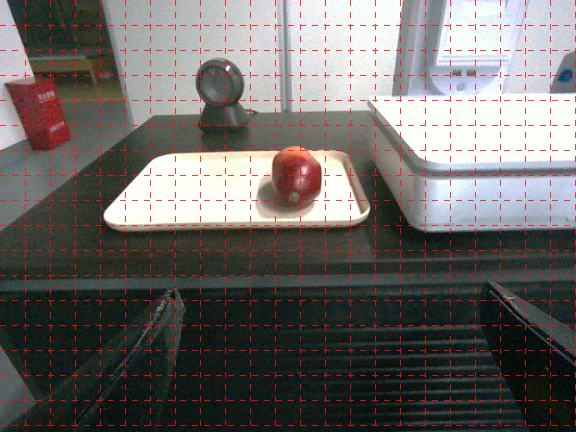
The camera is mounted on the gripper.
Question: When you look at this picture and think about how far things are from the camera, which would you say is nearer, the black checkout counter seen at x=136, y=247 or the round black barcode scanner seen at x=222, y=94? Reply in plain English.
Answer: Should be the black checkout counter.

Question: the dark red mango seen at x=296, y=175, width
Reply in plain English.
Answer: It measures about 5.7 cm.

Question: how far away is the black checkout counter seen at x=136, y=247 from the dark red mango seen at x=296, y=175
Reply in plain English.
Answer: approx 18.6 cm

